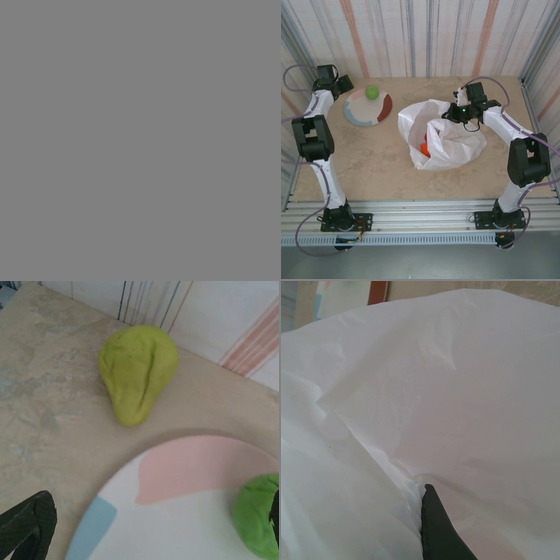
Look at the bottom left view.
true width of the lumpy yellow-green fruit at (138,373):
62 mm
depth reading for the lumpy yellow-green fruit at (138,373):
203 mm
